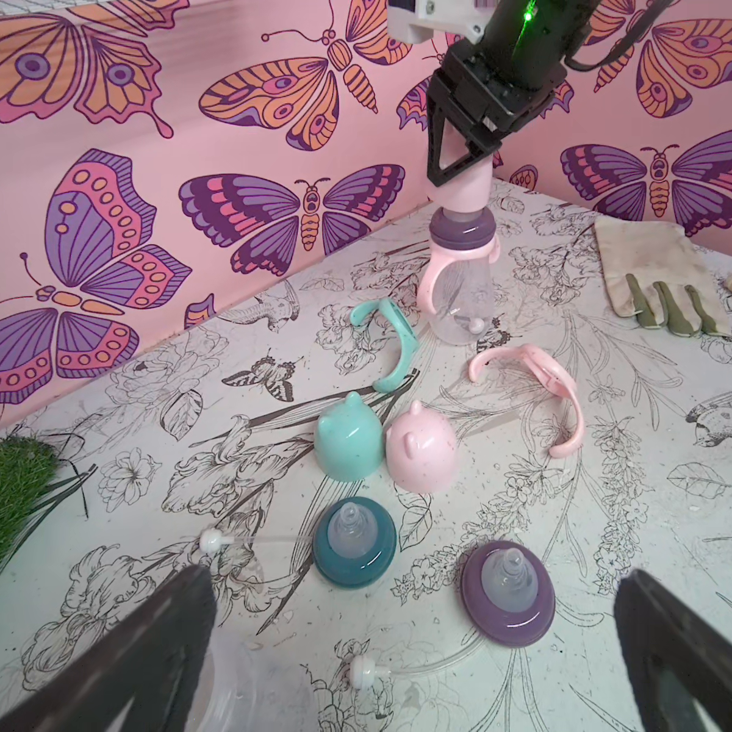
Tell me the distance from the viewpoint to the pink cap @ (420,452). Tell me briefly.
About 35.0 cm.
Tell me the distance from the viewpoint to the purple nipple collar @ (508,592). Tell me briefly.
About 28.4 cm.
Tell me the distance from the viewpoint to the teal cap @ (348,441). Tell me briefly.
About 36.1 cm.
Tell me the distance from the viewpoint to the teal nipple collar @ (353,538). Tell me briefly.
About 31.6 cm.
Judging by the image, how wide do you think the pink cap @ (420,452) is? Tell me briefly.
6.3 cm, roughly.
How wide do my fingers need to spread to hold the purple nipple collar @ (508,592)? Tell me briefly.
About 6.2 cm, judging by the image.
